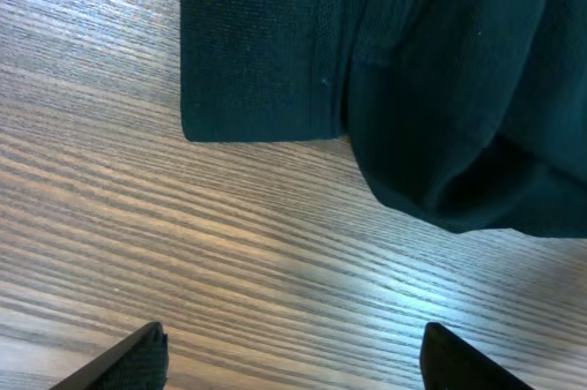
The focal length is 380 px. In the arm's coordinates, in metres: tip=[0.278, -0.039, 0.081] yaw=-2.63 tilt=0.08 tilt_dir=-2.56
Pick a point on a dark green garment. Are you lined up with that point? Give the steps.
Dark green garment: pixel (493, 97)
Spot straight below the gripper: (280, 191)
Gap right in the image ≈ 0.082 m
Gap up in the image ≈ 0.049 m
Image right, in the arm's axes = (cos(yaw), sin(yaw)) = (cos(-2.63), sin(-2.63)) = (-0.872, -0.490)
Image up, in the arm's axes = (-sin(yaw), cos(yaw)) = (0.490, -0.872)
Move = gap right × image right + gap up × image up = 0.082 × (-0.872, -0.490) + 0.049 × (0.490, -0.872) = (-0.047, -0.083) m
Target = tip + move = (0.278, -0.039) + (-0.047, -0.083) = (0.231, -0.122) m
Length of the move = √((-0.047)² + (-0.083)²) = 0.095 m
Lined up (within 0.02 m)? 0.095 ≥ 0.02, so no
